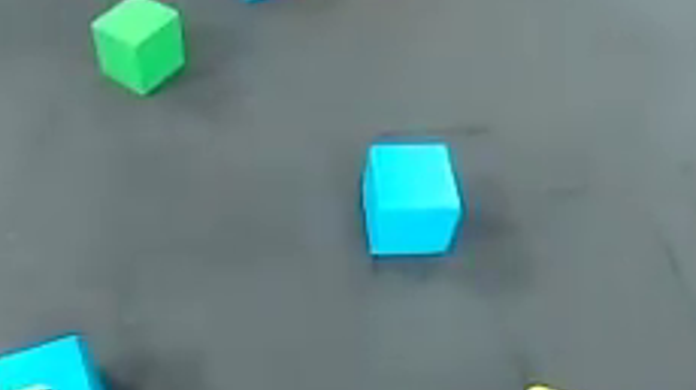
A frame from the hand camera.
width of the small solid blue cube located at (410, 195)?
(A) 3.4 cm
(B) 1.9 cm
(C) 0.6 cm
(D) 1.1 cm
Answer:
(A) 3.4 cm
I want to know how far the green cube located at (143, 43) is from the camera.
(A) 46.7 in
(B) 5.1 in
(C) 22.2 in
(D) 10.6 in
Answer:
(D) 10.6 in
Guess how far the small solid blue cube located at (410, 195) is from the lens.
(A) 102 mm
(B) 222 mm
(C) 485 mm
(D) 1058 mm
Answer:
(B) 222 mm
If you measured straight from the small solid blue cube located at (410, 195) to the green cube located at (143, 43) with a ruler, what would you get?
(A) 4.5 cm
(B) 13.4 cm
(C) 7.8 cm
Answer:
(B) 13.4 cm
